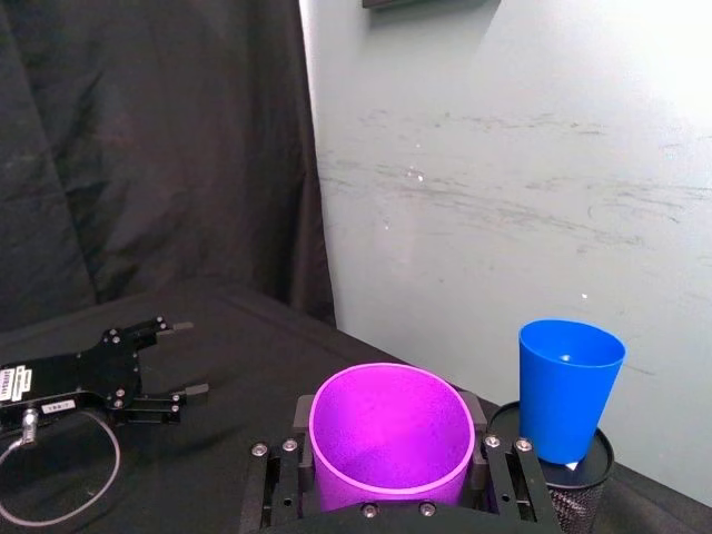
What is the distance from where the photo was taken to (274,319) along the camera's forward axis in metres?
0.691

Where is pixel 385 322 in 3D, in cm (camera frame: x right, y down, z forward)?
(6.9, 12.4, 100.2)

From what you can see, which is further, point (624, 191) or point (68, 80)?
point (68, 80)

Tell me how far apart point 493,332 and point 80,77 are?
2.607 ft

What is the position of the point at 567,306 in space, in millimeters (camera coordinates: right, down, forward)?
(330, 60, 678)

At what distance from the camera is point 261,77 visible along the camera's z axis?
2.781 ft

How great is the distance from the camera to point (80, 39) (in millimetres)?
653

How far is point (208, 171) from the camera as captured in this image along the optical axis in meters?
0.819

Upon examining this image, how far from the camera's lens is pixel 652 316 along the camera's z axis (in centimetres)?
59.4

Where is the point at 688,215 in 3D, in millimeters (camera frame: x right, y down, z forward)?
(409, -65, 534)

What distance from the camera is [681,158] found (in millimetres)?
523

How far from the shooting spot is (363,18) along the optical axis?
81.1cm

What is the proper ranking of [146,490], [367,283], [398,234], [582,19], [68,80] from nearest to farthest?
1. [146,490]
2. [582,19]
3. [68,80]
4. [398,234]
5. [367,283]

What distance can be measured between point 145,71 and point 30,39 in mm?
151

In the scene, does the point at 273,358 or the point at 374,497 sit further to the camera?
the point at 273,358

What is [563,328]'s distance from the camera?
30.9 centimetres

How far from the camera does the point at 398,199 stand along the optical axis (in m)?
0.873

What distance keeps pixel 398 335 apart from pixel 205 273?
1.426ft

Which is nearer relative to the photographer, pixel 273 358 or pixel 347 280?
pixel 273 358

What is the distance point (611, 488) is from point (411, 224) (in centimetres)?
57.2

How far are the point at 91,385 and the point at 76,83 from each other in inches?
20.93

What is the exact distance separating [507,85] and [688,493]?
65.0cm

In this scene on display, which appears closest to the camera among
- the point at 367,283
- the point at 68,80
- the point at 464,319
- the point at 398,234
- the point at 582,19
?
the point at 582,19
